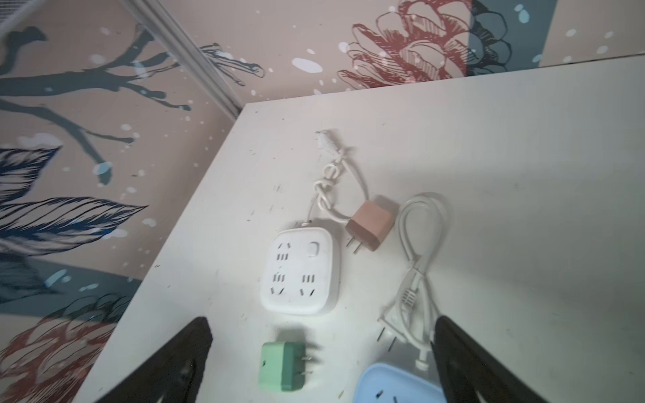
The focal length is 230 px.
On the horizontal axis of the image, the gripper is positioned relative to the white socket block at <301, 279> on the right.
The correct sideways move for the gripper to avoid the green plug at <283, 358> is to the right.
